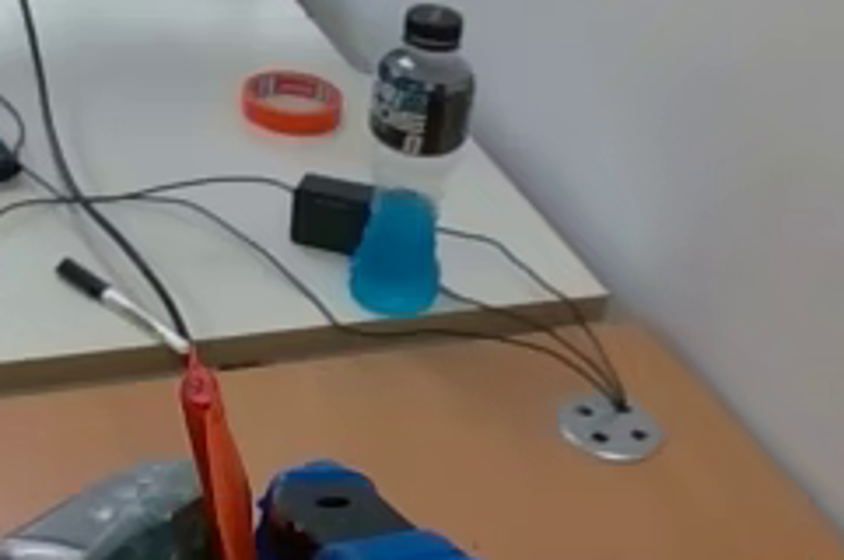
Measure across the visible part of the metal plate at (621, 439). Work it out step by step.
True span ≈ 7.2 cm
Opposite edges: (558, 416), (659, 444)
Span in the image = √((659 - 558)² + (444 - 416)²) = 105 px
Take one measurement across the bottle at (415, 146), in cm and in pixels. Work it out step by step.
True span ≈ 22.0 cm
Opposite edges: (385, 314), (440, 7)
Span in the image = √((440 - 385)² + (314 - 7)²) = 312 px
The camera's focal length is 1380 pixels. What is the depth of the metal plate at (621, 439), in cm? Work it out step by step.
Depth = focal length × true span / span in the image = 1380 × 7.2 / 105 = 94.6 cm
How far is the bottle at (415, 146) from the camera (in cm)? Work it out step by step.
Depth = focal length × true span / span in the image = 1380 × 22.0 / 312 = 97.3 cm
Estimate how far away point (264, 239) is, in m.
1.05
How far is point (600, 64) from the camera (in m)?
1.07
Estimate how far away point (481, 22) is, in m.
1.23
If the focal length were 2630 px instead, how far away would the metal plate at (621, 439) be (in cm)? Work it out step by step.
Depth = focal length × true span / span in the image = 2630 × 7.2 / 105 = 180.3 cm
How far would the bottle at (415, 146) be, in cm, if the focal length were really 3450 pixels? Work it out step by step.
Depth = focal length × true span / span in the image = 3450 × 22.0 / 312 = 243.3 cm
